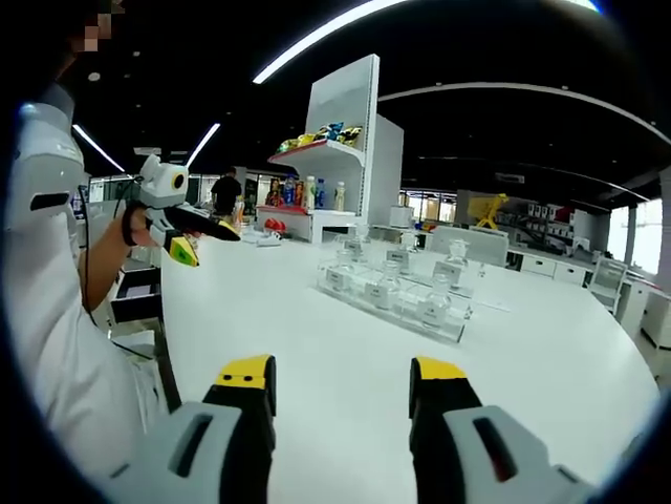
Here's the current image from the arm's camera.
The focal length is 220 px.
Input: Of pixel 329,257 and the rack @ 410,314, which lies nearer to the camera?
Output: The rack @ 410,314
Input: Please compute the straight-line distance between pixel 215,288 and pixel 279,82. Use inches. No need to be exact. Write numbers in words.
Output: One hundred thirty-two inches
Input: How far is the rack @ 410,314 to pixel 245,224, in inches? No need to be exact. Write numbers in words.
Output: Fifty-seven inches
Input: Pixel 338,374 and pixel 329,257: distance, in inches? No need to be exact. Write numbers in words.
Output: Twenty-four inches
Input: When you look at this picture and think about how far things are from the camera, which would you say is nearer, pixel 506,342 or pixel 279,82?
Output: Pixel 506,342
